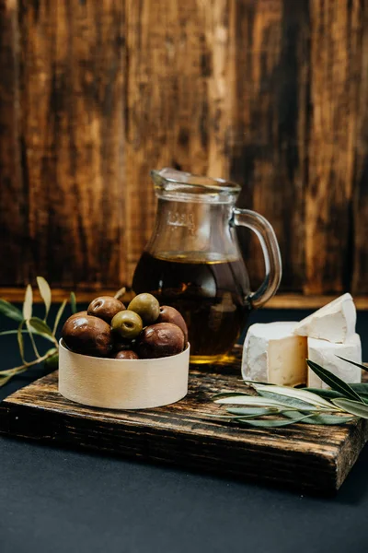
The distance of the glass pitcher at <204, 260> from the dark brown olive at <87, 335> is about 150 millimetres.
From where the picture was taken, the dark brown olive at <87, 335> is about 769 millimetres away.
Of the two, the olive leaf at <266, 402> and the glass pitcher, the farther is the glass pitcher.
From the camera's viewpoint, the closer of the wedge of white cheese at <274, 354> and the point at <315, 68> is the wedge of white cheese at <274, 354>.
Along the camera's viewing axis, the white round bowl is 766 millimetres out.
Measured in 3D, the distance from the white round bowl at <122, 380> to the olive leaf at <266, 402> is 98 millimetres.
The camera is separated from the point at <79, 411> by 766 millimetres.
